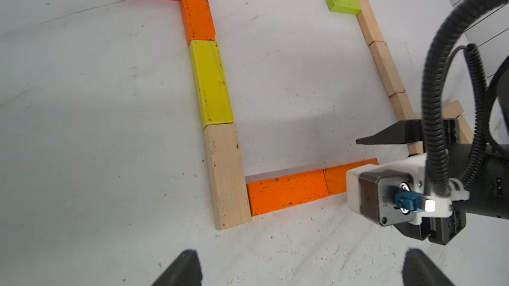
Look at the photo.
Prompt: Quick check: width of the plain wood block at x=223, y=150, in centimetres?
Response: 3.0 cm wide.

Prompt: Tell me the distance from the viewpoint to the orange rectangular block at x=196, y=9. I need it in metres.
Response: Estimated at 0.300 m.

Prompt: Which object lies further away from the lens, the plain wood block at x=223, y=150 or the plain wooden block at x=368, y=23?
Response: The plain wooden block is farther.

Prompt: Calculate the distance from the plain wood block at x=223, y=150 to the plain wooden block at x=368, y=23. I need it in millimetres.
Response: Straight line: 328 mm.

